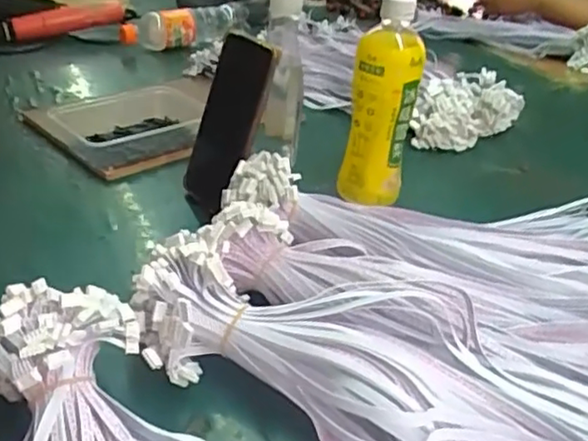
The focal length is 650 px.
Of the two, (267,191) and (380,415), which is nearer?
(380,415)

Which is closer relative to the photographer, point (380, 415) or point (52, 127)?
point (380, 415)

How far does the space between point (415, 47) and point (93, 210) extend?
0.34 m

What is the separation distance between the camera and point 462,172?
2.522 feet

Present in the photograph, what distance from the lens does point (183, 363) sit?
1.436 feet

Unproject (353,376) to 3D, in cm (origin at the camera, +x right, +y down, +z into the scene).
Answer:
(3.5, 9.2, 39.2)

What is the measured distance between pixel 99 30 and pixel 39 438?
101.1 centimetres

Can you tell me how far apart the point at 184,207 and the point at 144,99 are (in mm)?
193

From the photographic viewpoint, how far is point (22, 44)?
1072 millimetres

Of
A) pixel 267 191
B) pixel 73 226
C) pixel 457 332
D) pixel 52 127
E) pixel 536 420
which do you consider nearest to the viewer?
pixel 536 420

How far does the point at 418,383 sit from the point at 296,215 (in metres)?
0.21

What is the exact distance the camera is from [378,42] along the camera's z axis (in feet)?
1.91

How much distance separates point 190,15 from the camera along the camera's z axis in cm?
110.2

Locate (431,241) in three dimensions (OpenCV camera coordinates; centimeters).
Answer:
(11.3, 1.7, 54.9)

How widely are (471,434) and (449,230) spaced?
0.23 meters

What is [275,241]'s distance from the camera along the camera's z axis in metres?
0.50

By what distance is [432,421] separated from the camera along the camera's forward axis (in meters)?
0.38

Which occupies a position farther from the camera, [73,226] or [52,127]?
[52,127]

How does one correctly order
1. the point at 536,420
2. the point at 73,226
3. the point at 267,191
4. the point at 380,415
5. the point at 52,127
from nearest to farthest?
1. the point at 380,415
2. the point at 536,420
3. the point at 267,191
4. the point at 73,226
5. the point at 52,127

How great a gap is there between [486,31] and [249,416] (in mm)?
929

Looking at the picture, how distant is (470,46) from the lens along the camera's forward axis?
1.20m

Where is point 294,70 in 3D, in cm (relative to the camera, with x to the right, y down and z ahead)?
(0.0, -15.3, 65.8)

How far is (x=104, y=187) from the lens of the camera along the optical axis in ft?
2.19
